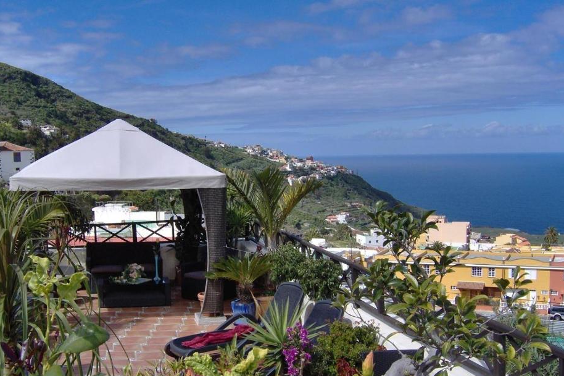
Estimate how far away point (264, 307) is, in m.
6.145
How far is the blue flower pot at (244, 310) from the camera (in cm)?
638.7
